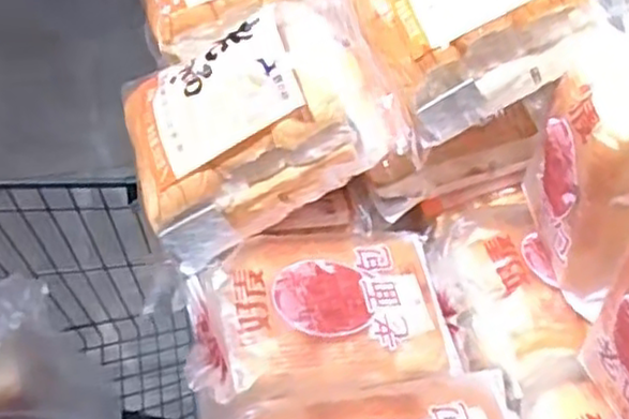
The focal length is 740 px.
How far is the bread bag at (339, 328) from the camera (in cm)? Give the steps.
Opposite edges: (188, 362), (439, 303)
Actual size ≈ 19.6 cm
Size in the image = sqrt((439 - 188)^2 + (362 - 303)^2) = 258 px
Distance = focal length * actual size / size in the image = 740 * 19.6 / 258 = 56.2 cm
